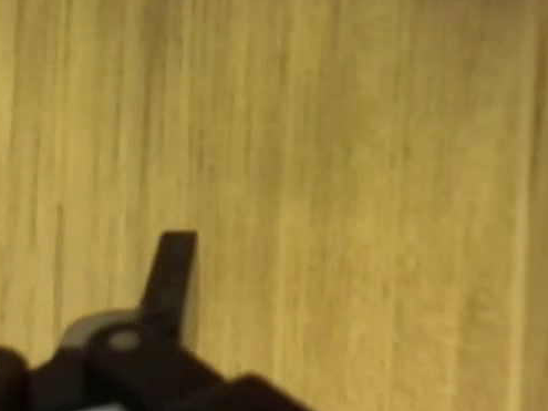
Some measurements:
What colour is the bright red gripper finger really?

Black

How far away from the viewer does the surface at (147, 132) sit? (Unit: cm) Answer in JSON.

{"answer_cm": 26.2}

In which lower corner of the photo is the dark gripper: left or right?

Left

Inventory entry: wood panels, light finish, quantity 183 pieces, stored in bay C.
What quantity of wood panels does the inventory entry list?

183 pieces

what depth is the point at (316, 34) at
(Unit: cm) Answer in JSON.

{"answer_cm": 26.6}

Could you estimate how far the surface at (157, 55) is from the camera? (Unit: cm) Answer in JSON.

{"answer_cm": 26.2}

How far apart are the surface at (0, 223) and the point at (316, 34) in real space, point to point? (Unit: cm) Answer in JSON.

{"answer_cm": 11.9}

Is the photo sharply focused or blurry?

Somewhat blurry

